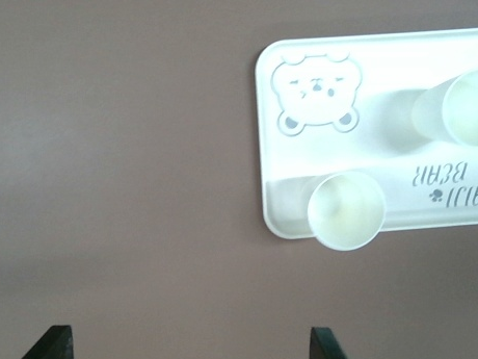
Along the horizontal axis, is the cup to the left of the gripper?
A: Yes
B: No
B
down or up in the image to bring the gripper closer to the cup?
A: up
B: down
A
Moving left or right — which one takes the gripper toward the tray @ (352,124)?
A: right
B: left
A
